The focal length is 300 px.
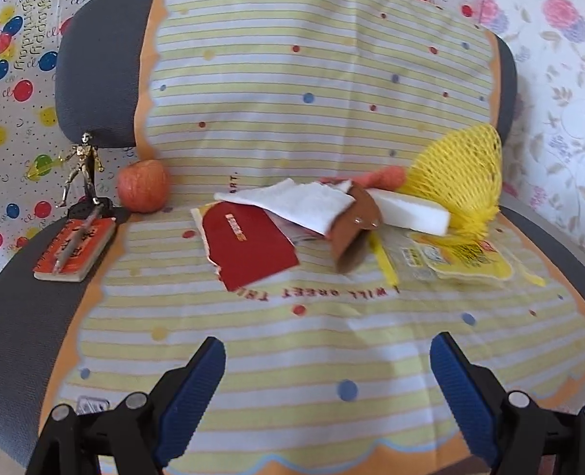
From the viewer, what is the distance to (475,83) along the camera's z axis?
390 mm

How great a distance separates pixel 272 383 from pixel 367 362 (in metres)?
0.069

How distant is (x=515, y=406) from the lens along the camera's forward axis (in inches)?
2.09

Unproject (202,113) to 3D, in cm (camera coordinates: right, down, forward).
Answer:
(-12.0, -16.2, 35.1)

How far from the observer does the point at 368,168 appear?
437mm

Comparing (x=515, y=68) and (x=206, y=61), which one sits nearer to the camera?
(x=206, y=61)

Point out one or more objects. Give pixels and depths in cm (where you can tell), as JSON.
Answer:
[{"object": "striped cloth", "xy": [308, 353], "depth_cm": 18.7}, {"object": "brown cardboard tube", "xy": [357, 233]}]

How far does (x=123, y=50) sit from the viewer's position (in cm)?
30.4

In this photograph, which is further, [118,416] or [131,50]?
[131,50]

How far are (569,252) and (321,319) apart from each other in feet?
1.477

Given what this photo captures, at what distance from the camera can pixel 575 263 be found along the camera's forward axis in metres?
0.307

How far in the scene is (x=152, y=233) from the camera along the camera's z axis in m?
0.320

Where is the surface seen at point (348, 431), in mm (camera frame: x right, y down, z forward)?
(32, 120, 153)

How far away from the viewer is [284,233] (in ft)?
0.993

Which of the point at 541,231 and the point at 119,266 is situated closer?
the point at 119,266

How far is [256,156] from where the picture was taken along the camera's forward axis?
0.397 metres

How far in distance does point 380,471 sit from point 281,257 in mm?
195

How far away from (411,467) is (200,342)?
17.6cm
